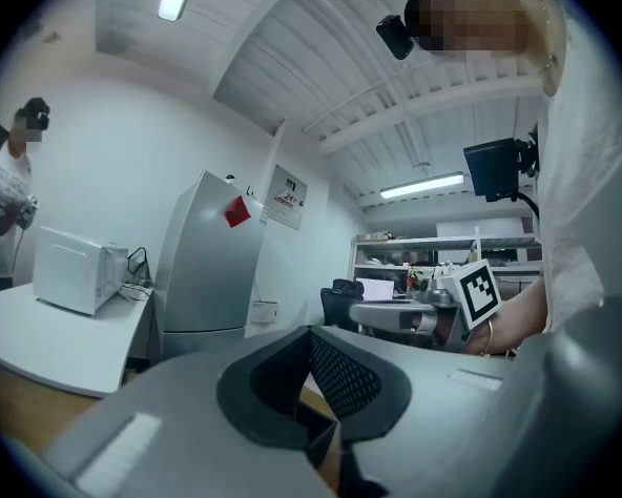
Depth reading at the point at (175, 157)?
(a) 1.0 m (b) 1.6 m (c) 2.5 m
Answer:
a
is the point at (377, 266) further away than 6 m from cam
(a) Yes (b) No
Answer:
b
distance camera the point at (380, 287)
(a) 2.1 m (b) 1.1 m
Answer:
a
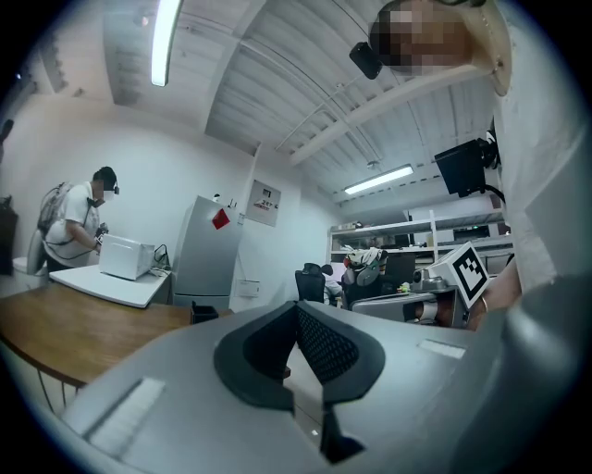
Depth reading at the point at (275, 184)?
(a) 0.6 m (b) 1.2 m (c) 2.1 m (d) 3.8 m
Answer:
c
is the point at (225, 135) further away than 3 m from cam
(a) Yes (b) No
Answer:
b
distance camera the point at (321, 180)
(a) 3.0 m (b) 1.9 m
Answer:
a
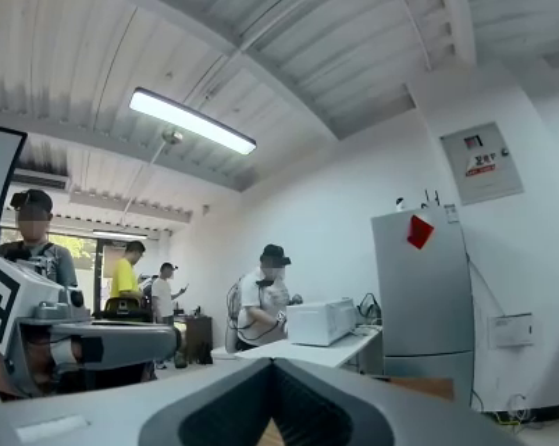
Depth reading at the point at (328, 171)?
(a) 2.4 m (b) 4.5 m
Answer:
a
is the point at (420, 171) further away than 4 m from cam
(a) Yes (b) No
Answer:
b
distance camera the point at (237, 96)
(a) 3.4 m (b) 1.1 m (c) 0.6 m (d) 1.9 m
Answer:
d
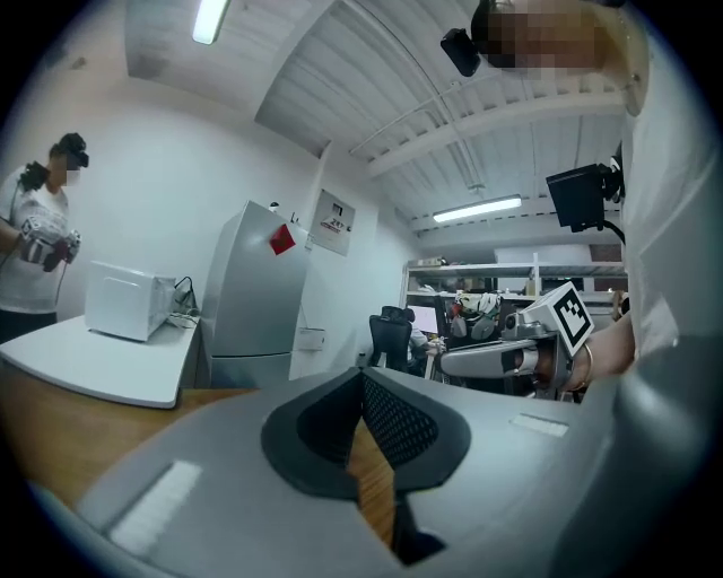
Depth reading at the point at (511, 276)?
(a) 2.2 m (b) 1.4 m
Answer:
a
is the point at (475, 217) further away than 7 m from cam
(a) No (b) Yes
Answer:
a
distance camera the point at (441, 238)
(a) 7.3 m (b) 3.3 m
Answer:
b
